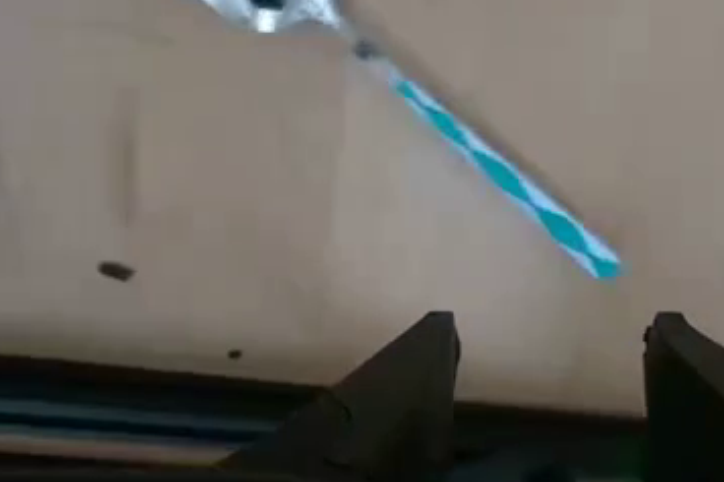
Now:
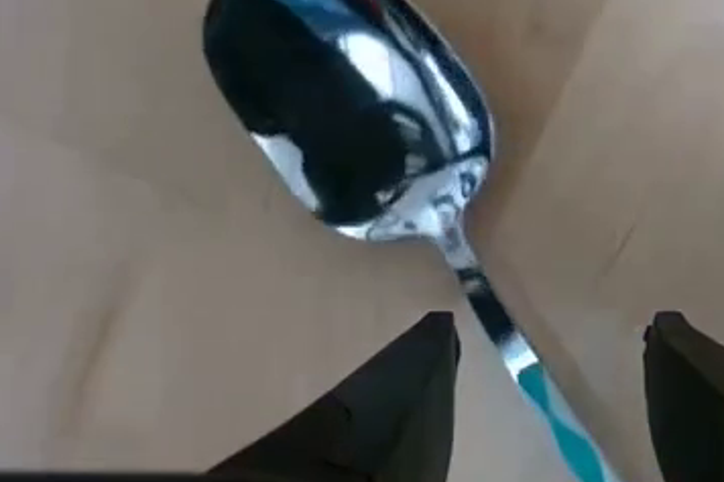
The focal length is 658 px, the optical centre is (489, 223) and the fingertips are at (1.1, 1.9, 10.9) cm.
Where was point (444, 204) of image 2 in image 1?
out of view
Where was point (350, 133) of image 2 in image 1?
out of view
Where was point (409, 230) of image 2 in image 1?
[303, 16]
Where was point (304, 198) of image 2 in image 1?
[226, 14]
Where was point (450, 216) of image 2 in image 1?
[328, 1]
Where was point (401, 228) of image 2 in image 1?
[297, 15]
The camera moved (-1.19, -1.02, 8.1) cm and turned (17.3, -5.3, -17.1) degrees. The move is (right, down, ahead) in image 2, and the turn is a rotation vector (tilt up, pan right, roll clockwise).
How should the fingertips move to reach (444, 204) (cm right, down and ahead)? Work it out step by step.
Match in image 1: out of view, so can't triangulate
Depth ≈ 10.2 cm
Right of the camera = (x - centre x) · depth / focal length = (444 - 489) · 10.2 / 658 = -0.7 cm
Down from the camera = (y - centre y) · depth / focal length = (204 - 223) · 10.2 / 658 = -0.3 cm
From the fingertips = (right, down, depth) - fingertips = (-0.7, -0.3, 10.2) - (1.1, 1.9, 10.9) = (-1.8, -2.2, -0.7) cm
Between the fingers? no
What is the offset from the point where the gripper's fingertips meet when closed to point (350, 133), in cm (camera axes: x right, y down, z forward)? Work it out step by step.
Match in image 1: out of view, so can't triangulate
Depth ≈ 9.7 cm
Right of the camera = (x - centre x) · depth / focal length = (350 - 489) · 9.7 / 658 = -2.0 cm
Down from the camera = (y - centre y) · depth / focal length = (133 - 223) · 9.7 / 658 = -1.3 cm
From the fingertips = (right, down, depth) - fingertips = (-2.0, -1.3, 9.7) - (1.1, 1.9, 10.9) = (-3.1, -3.2, -1.2) cm
Between the fingers? no
